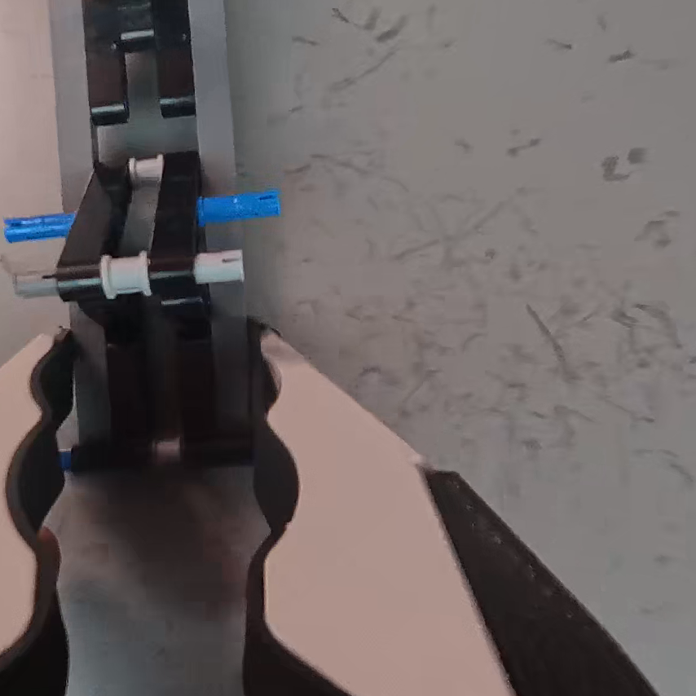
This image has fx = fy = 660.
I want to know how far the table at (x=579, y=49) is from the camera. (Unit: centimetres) Looks like 18.3 cm.
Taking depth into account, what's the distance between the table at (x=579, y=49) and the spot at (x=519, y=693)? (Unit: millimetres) The distance is about 157 mm.
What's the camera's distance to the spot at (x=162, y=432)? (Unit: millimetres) Around 141 mm.
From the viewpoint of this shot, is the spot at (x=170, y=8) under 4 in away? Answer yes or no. no
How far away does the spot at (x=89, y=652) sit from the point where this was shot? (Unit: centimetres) About 13.4 cm from the camera.
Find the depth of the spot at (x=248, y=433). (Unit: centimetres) The depth is 14.1 cm.
